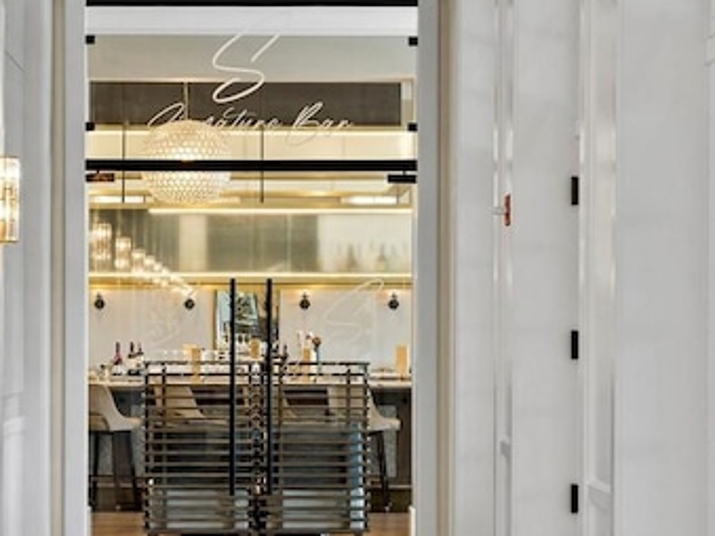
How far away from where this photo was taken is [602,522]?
470 centimetres

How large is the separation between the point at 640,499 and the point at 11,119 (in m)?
4.07

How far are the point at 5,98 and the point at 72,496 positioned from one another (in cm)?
215

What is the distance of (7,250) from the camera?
7440 millimetres

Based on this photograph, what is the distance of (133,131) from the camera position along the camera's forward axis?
12.0 m

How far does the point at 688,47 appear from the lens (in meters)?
4.26

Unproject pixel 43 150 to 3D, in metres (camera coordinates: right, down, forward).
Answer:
(-1.45, -0.54, 7.98)

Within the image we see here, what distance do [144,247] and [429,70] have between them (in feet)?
17.4

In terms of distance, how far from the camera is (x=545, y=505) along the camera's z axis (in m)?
6.23

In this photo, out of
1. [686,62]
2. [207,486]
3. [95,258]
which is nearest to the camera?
[686,62]

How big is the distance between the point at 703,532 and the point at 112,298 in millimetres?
9332

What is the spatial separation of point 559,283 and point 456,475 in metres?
1.99

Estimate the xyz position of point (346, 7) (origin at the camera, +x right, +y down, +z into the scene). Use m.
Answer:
(-0.06, -1.37, 9.15)

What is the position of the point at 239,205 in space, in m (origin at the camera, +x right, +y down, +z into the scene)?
(-0.91, -0.48, 13.30)

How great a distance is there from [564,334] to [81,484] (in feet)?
10.3

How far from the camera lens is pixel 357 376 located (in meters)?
10.4

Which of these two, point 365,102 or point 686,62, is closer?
point 686,62

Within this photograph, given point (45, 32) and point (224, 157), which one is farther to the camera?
point (224, 157)

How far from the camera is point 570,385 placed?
6.22 metres

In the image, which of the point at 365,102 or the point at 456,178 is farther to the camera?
the point at 365,102

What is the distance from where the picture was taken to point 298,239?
13.3 meters

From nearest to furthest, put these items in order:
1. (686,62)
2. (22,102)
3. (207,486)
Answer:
(686,62) < (22,102) < (207,486)

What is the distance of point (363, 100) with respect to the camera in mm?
11841
